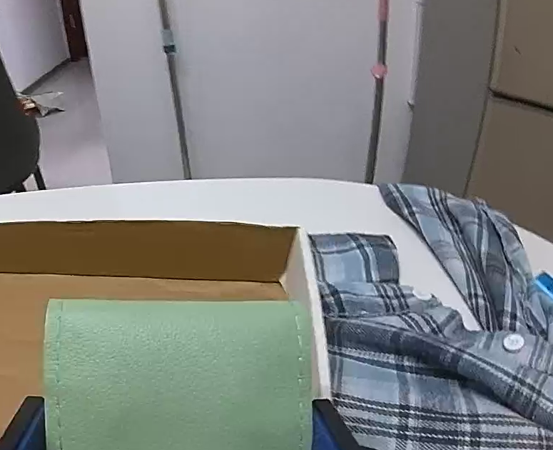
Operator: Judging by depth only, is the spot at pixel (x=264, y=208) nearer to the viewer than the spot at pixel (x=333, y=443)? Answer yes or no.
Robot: no
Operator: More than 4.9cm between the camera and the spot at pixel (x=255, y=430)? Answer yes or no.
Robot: yes
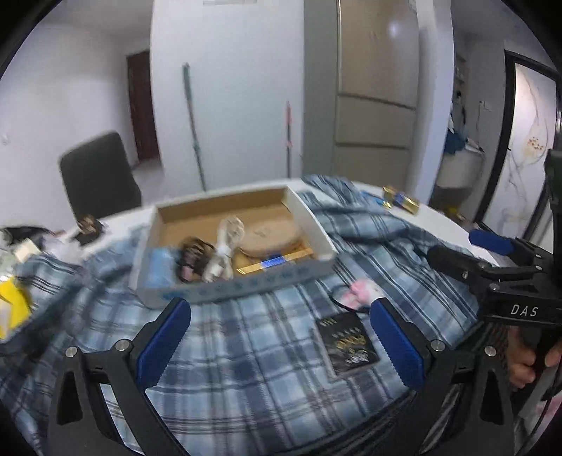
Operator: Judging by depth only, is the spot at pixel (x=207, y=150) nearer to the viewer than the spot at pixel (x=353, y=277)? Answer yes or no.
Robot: no
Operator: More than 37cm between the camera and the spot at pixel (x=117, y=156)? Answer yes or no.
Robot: yes
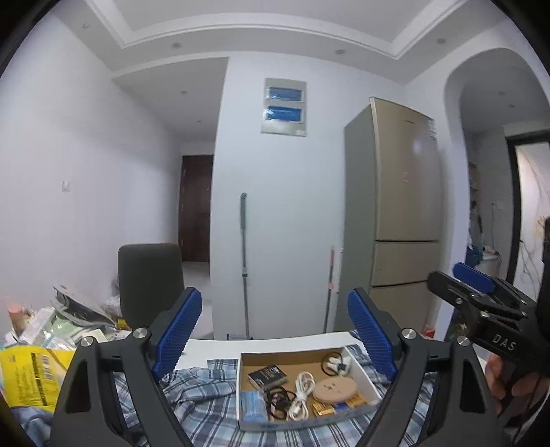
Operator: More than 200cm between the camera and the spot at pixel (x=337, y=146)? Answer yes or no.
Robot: no
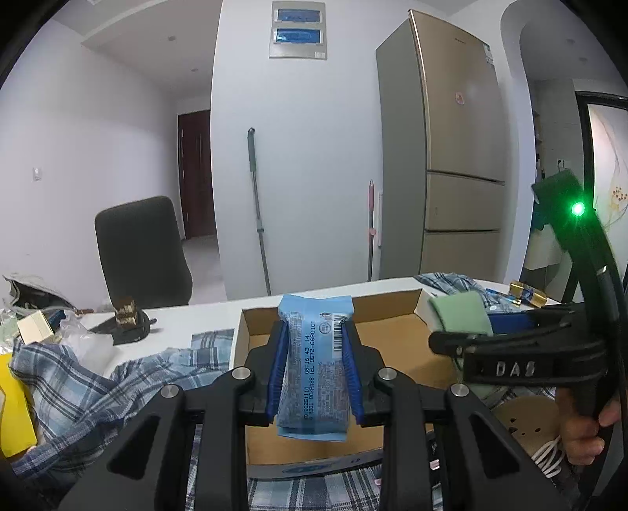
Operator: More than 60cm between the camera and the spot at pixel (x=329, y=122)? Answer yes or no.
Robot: yes
